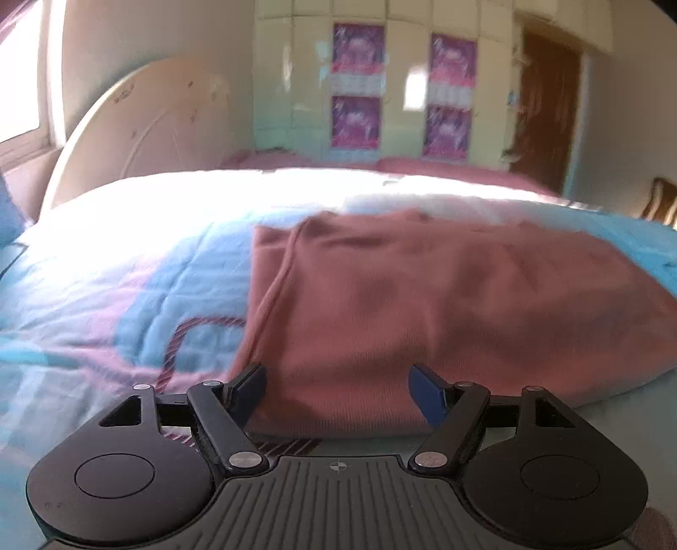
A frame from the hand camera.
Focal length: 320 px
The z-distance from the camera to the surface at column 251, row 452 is 2.5 inches.
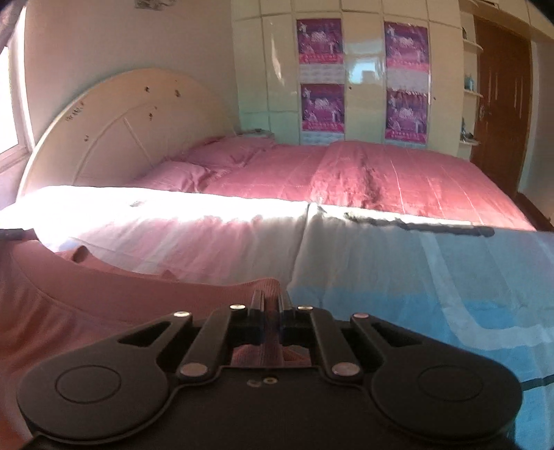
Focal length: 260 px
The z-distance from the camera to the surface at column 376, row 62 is 69.6 inches.
